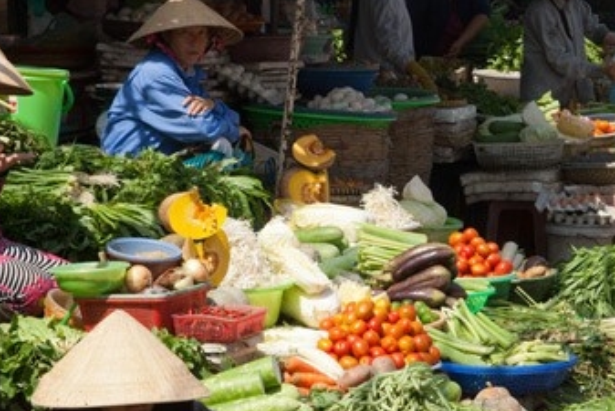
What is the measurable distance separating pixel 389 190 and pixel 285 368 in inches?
117

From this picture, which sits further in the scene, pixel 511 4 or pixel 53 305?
pixel 511 4

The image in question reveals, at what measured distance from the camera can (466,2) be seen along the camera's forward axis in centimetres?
1760

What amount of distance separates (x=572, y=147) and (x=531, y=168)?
0.70m

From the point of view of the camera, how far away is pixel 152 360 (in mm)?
5847

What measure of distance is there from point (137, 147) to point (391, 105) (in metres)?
2.37

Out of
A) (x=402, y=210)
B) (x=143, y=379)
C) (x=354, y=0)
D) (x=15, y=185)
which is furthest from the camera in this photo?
(x=354, y=0)

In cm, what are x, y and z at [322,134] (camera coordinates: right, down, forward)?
(9, -42, 1130)

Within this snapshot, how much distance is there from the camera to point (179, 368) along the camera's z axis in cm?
589

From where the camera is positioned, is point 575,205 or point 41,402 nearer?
point 41,402

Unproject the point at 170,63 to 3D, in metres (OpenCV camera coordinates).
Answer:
(-0.70, -0.73, 9.94)

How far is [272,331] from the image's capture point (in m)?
8.55

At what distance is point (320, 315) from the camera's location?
29.0 feet

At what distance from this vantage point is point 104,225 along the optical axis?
8.63 meters

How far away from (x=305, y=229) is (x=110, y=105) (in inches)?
68.1

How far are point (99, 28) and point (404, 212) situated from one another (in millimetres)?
2204

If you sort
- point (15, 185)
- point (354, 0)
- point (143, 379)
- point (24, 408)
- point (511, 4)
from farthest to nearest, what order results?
point (511, 4) → point (354, 0) → point (15, 185) → point (24, 408) → point (143, 379)

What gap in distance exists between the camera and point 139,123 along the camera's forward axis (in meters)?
10.0

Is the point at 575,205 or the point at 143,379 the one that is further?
the point at 575,205

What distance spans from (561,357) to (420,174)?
3.69 meters

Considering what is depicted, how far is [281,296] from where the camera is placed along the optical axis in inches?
348

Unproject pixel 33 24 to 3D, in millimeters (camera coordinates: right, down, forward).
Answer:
(-2115, -1397, 15021)

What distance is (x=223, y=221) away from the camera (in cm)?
864
